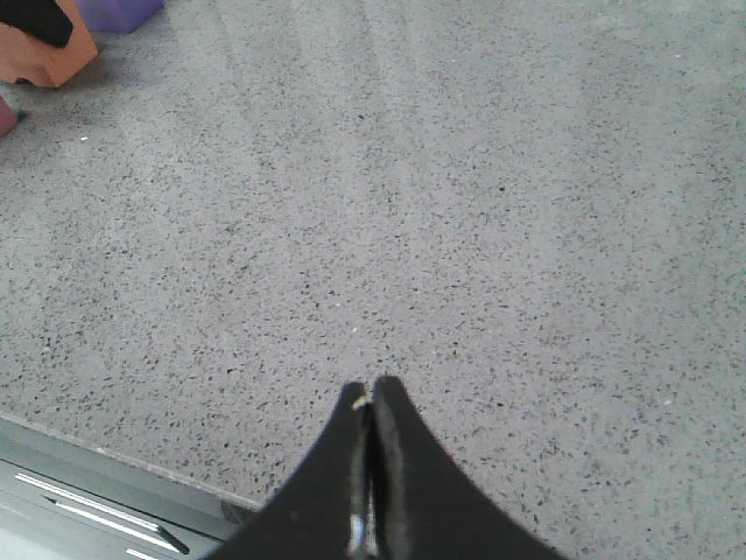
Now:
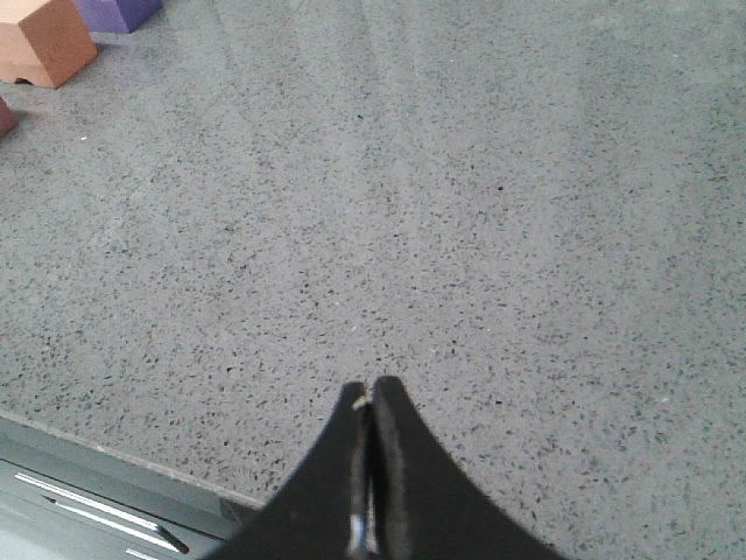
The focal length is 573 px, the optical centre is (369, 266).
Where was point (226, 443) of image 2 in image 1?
[226, 445]
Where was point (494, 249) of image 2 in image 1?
[496, 250]
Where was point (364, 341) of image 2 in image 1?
[365, 342]
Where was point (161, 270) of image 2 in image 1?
[161, 270]
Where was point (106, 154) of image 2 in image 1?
[107, 154]
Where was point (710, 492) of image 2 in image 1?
[713, 496]
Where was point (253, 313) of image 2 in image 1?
[254, 314]
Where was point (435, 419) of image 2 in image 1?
[436, 421]
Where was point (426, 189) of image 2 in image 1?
[427, 190]
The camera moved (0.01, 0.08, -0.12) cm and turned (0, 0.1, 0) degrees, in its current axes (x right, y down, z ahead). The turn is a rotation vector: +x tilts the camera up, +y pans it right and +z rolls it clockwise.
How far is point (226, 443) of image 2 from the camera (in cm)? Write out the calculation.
Same point in image 1: (226, 445)
Lens distortion: small
Corrected for the turn = (226, 445) rotated by (0, -0.1, 0) degrees = (225, 445)
Disparity in y = 445 - 443 = 2 px, too small to triangulate
Depth ≈ 26.1 cm
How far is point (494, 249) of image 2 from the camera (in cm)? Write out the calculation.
Same point in image 1: (496, 250)
Lens distortion: small
Corrected for the turn = (496, 250) rotated by (0, -0.1, 0) degrees = (495, 250)
Disparity in x = 495 - 494 = 1 px, too small to triangulate
Depth ≈ 32.0 cm
